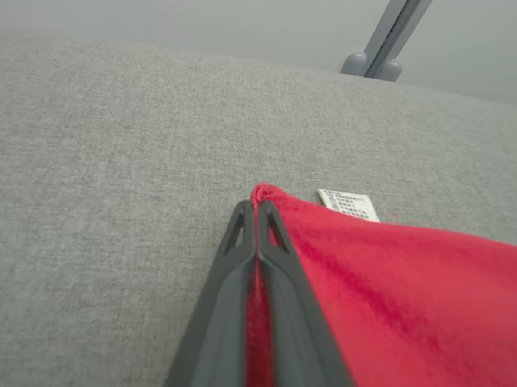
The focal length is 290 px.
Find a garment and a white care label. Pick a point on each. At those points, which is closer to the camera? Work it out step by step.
Garment: at (457, 309), depth ≈ 10.3 cm
White care label: at (349, 203), depth ≈ 13.9 cm
Depths: 10.3 < 13.9
Closer to the camera: garment
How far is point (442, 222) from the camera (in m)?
0.14
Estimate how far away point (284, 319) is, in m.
0.06
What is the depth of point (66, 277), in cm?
9.6
